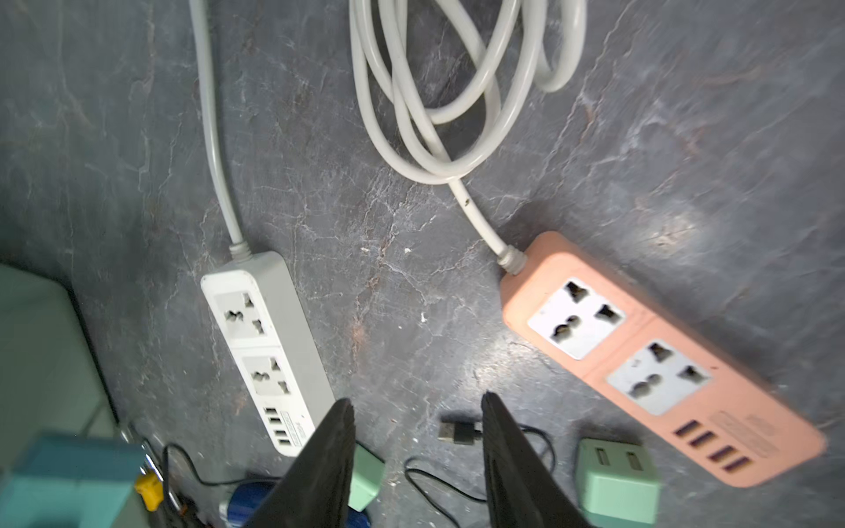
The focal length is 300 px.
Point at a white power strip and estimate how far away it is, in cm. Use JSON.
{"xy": [251, 294], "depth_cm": 20.2}
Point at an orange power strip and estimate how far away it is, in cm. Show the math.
Pixel: (573, 309)
Edges: (628, 413), (689, 328)
Apparent span = √((689 - 628)² + (413 - 328)²) = 105 px
Real span ≈ 5.2 cm
Distance from the camera = focal length · real span / apparent span = 300 · 5.2 / 105 = 14.9 cm
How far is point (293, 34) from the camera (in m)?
0.168
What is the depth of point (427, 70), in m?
0.156
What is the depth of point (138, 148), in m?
0.223
